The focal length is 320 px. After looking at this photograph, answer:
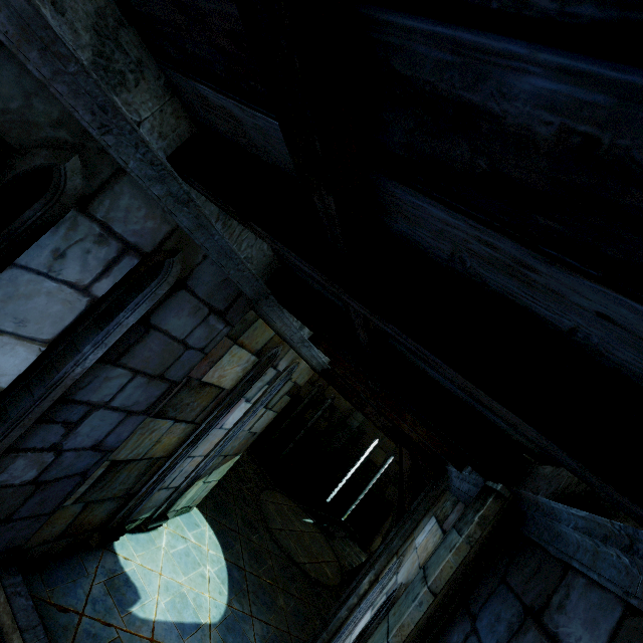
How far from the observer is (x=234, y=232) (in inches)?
110

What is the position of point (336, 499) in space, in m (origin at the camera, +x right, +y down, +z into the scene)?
(0.62, 7.58, 13.66)

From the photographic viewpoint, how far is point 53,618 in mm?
3424

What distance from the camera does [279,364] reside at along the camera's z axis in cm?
552

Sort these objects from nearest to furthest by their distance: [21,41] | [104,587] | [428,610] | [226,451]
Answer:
[21,41], [428,610], [104,587], [226,451]

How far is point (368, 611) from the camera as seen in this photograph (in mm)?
4219

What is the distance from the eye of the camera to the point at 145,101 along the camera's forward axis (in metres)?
1.78

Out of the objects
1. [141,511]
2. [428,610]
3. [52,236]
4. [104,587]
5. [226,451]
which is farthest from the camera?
[226,451]

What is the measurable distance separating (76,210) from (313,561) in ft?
33.1

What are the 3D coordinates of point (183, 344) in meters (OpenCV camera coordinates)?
(-1.46, 0.24, 3.39)

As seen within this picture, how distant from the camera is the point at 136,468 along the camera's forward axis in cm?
418

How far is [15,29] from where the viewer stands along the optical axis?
55.1 inches

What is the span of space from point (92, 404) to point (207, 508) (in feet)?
17.6

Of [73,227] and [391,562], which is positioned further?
[391,562]

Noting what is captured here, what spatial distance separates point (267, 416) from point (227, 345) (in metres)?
3.04

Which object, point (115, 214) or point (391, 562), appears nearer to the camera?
point (115, 214)

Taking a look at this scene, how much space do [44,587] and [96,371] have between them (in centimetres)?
290

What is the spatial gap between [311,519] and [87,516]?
8789 mm

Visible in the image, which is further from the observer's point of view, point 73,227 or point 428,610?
point 428,610

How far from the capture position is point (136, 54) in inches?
64.4

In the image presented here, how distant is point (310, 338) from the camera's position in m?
5.30

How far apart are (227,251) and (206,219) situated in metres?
0.43

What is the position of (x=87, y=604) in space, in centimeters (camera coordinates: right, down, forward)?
(-275, 332, 378)
